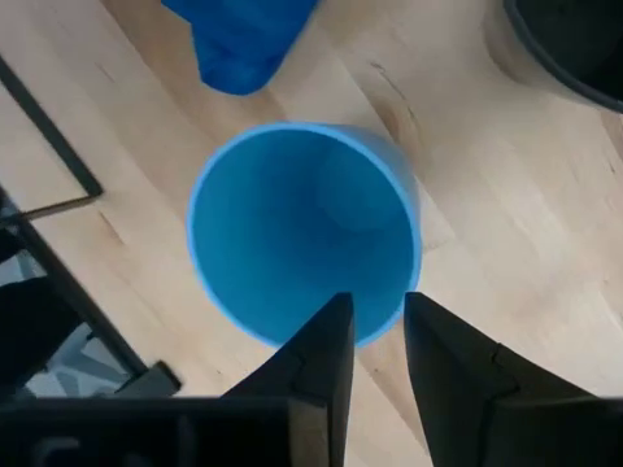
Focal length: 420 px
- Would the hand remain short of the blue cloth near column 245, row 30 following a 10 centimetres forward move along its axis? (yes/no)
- Yes.
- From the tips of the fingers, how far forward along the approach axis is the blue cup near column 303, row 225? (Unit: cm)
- 10.9 centimetres.
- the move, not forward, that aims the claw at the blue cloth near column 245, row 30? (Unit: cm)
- Left by 5.9 centimetres, up by 7.8 centimetres.
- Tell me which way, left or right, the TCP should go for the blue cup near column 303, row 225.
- Left.
